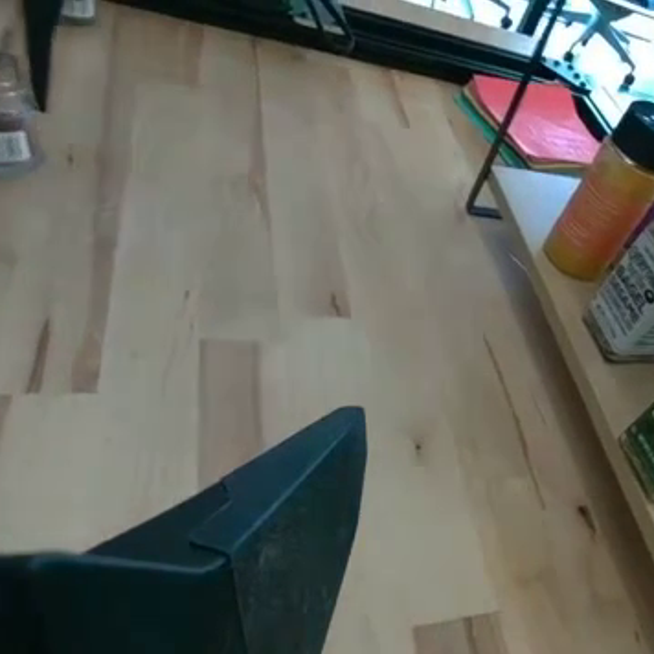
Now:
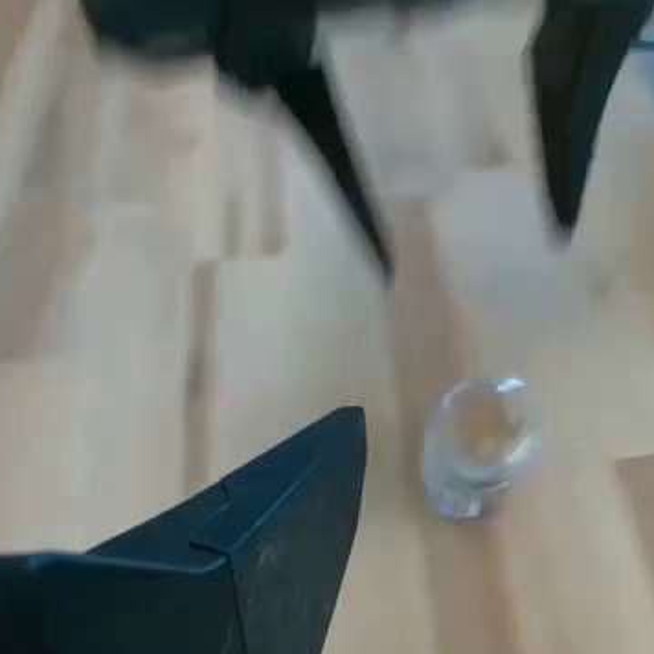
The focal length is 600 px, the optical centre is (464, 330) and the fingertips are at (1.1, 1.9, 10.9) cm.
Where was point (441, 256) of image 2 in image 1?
[267, 402]
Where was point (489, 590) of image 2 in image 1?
out of view
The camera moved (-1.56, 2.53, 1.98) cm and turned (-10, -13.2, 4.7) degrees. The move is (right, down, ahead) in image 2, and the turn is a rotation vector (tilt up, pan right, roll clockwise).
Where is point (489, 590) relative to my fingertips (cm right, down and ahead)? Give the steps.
Same point in image 1: out of view, so can't triangulate
Estimated depth ~ 22.4 cm
Right of the camera = (x - centre x) * depth / focal length = (489 - 464) * 22.4 / 600 = 0.9 cm
Down from the camera = (y - centre y) * depth / focal length = (590 - 330) * 22.4 / 600 = 9.7 cm
From the fingertips = (right, down, depth) - fingertips = (0.9, 9.7, 22.4) - (1.1, 1.9, 10.9) = (-0.2, 7.8, 11.5) cm
Would the fingertips close on that exact spot? no
